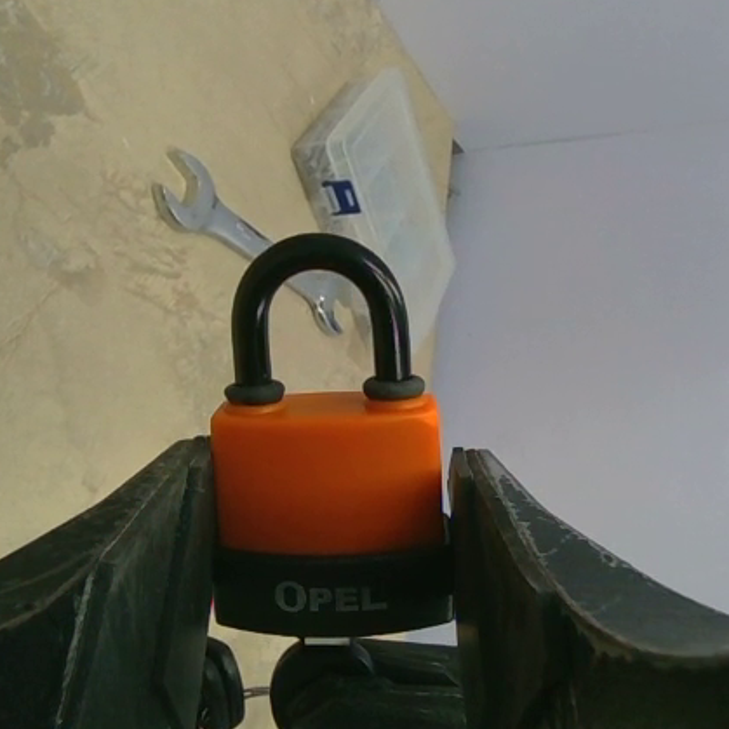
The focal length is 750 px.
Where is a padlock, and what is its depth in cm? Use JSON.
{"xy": [333, 562], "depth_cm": 12.4}
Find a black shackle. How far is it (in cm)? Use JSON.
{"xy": [308, 253], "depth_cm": 13.2}
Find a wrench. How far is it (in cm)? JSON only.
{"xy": [200, 214], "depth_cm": 44.0}
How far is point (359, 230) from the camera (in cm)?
56.0
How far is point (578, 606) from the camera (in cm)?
7.1
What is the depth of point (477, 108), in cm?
81.8
